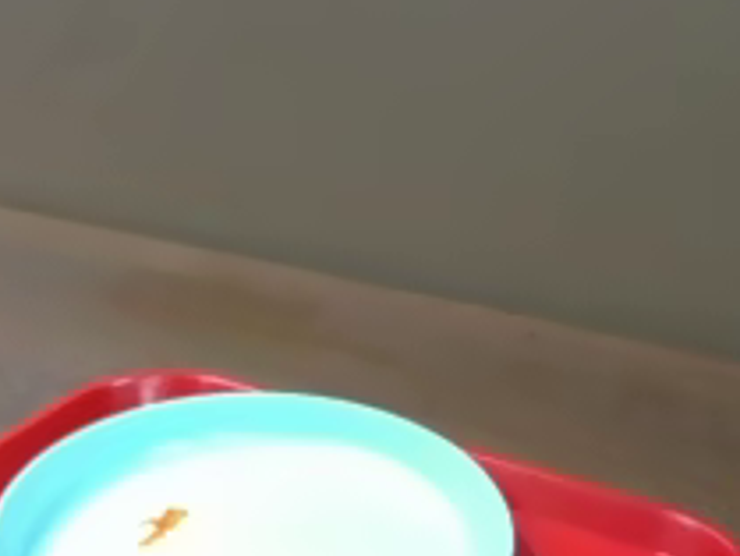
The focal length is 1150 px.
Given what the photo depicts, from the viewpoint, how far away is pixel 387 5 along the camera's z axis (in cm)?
63.1

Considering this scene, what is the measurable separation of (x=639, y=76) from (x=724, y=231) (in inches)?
3.70

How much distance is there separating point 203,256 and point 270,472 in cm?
25.3

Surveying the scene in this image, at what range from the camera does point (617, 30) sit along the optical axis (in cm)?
58.8

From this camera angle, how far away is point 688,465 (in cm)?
50.5

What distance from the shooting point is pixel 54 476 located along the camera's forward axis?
448 mm

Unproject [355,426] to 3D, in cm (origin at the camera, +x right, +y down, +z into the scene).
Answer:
(-0.5, 6.3, 48.8)

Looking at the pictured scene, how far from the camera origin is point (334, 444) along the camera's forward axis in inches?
19.21

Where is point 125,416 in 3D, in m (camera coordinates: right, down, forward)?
(-0.100, 0.058, 0.481)

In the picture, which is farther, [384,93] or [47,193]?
[47,193]

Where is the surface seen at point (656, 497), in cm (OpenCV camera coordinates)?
(12.2, 9.3, 47.9)

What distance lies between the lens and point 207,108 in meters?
0.69

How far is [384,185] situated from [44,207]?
241 millimetres

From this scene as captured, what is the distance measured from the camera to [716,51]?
0.57 meters

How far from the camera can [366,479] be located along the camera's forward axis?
0.47 m

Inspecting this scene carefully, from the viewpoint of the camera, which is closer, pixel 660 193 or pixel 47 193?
pixel 660 193

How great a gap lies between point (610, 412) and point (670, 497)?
2.96 inches

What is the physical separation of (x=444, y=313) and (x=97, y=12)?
0.28 meters

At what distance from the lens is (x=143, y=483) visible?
0.46m

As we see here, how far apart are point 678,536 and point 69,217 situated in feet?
1.55
